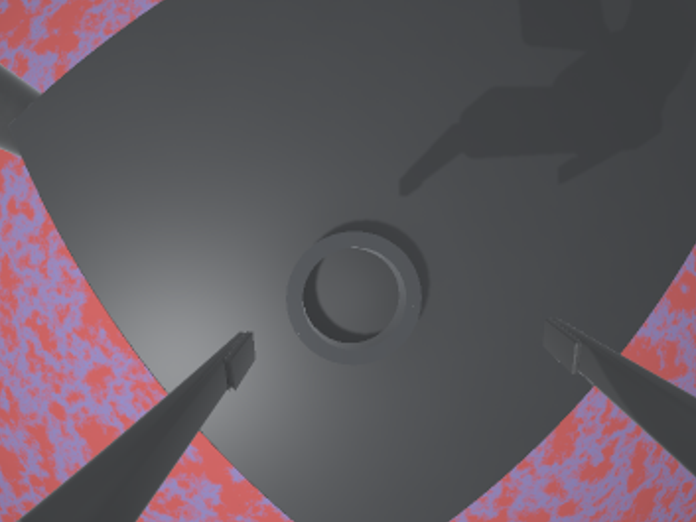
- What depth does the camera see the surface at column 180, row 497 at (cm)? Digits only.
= 111.0
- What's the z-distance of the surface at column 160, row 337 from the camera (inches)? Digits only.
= 12.4
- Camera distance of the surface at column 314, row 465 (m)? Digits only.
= 0.329
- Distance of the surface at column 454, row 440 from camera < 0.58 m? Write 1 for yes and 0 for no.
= 1
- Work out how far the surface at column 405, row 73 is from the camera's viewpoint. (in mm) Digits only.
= 332
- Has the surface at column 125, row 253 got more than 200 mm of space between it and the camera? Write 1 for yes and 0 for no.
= 1
